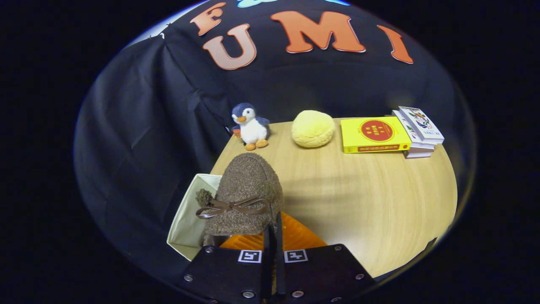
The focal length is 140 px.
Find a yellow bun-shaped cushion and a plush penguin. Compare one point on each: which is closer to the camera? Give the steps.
Yellow bun-shaped cushion: pixel (314, 125), depth ≈ 45.1 cm
Plush penguin: pixel (252, 123), depth ≈ 55.4 cm
Compare the depths: 45.1 < 55.4
Closer: yellow bun-shaped cushion
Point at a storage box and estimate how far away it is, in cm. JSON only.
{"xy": [184, 241], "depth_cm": 24.8}
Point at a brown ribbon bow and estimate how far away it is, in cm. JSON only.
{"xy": [241, 204], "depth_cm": 11.7}
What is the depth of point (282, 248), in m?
0.072
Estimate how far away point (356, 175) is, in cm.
38.0
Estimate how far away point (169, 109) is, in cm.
69.7
